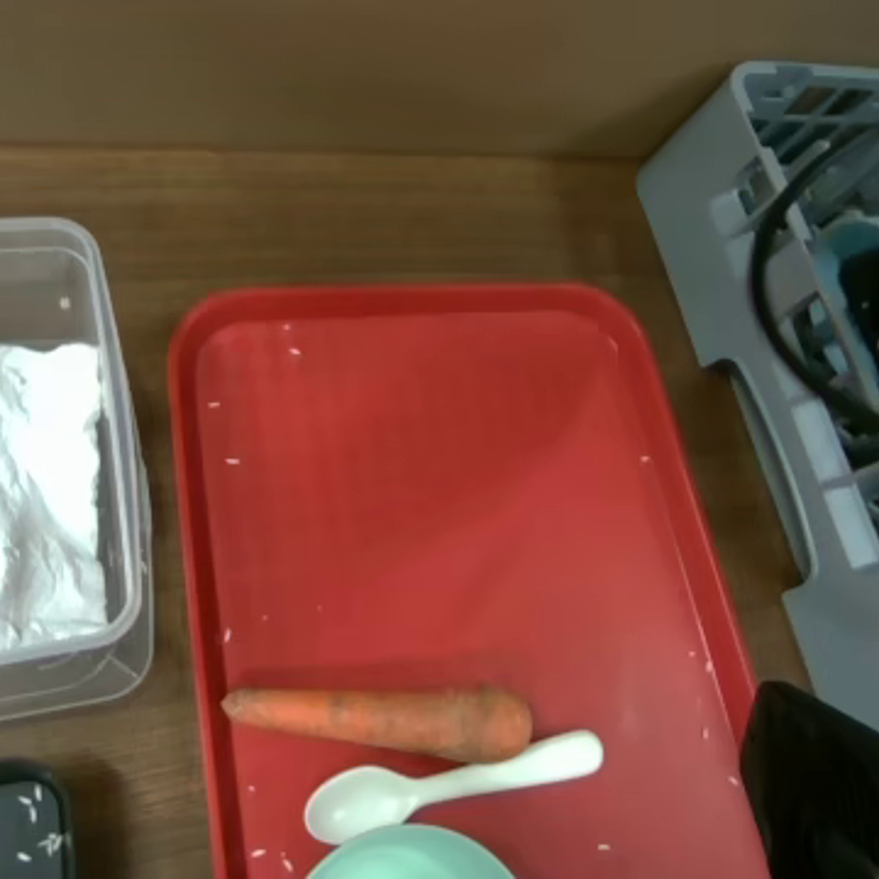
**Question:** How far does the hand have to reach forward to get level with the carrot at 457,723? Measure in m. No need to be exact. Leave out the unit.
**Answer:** 0.20

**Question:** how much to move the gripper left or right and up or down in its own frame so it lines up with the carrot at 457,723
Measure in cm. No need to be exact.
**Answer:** right by 4, then down by 21

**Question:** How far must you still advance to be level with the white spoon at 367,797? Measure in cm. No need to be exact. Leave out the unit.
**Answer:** 19

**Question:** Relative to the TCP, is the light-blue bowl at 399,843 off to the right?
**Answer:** Yes

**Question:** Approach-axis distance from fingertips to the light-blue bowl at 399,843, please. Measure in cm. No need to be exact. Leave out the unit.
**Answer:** 17

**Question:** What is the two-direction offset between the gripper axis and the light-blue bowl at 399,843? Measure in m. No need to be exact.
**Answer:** right by 0.02, then down by 0.24

